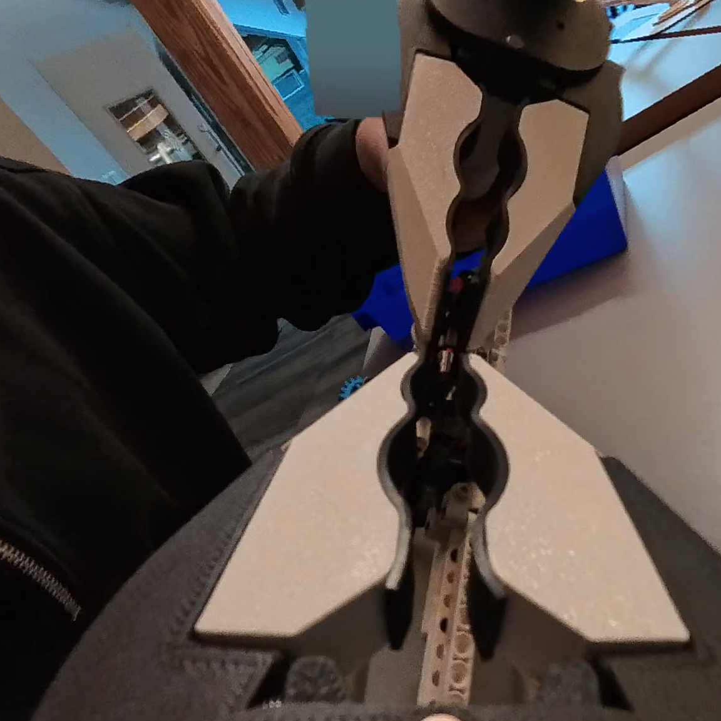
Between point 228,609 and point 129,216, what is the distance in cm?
39.3

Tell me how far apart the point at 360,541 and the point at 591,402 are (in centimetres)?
26.3

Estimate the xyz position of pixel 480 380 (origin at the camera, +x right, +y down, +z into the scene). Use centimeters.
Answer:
(2.8, 0.5, 11.5)

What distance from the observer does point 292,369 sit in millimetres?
3374

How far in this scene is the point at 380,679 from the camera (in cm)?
23.5

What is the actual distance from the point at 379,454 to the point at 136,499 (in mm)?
268

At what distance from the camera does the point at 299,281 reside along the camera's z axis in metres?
0.425

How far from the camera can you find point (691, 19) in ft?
2.866

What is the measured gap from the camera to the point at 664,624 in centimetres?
5.7

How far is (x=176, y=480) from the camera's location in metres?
0.363

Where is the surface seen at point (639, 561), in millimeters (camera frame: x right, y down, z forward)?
(41, 30, 65)

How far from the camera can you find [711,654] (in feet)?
0.173

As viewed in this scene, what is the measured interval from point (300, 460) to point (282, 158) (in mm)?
1859

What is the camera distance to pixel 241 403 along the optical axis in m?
3.467

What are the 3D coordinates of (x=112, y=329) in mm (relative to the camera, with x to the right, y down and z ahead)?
(-154, -16, 358)

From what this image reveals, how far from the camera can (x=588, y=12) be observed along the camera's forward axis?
0.631ft
